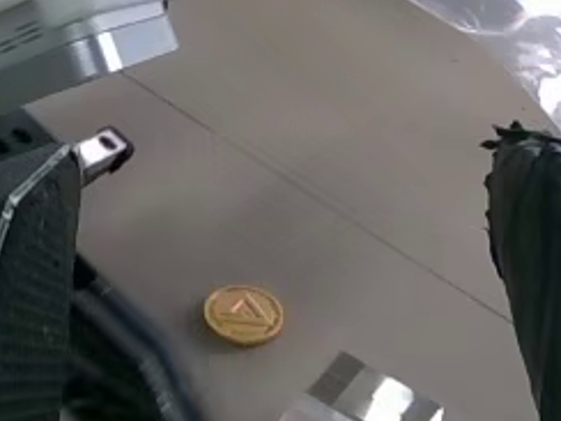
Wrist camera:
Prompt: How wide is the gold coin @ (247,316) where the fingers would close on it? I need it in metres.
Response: 0.022 metres

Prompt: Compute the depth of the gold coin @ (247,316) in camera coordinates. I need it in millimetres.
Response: 261 millimetres

